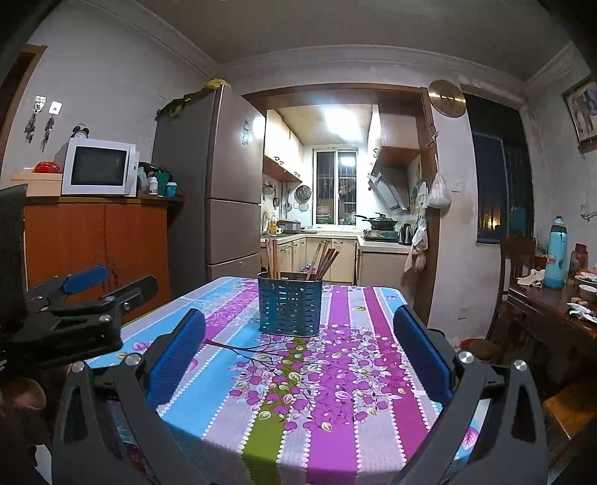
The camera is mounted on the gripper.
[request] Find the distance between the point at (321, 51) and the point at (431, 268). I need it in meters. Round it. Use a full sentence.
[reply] The segment joining the point at (321, 51) and the point at (431, 268) has a length of 2.0 m.
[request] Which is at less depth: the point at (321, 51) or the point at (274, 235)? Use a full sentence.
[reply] Looking at the point at (321, 51) and the point at (274, 235), the camera sits closer to the point at (321, 51).
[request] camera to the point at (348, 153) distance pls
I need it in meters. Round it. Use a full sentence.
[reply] Along the camera's viewing axis, the point at (348, 153) is 3.7 m out.
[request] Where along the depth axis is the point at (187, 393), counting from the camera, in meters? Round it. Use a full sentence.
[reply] The distance from the camera to the point at (187, 393) is 0.3 m.
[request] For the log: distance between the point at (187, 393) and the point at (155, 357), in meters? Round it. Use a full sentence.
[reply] distance from the point at (187, 393) to the point at (155, 357) is roughly 0.3 m
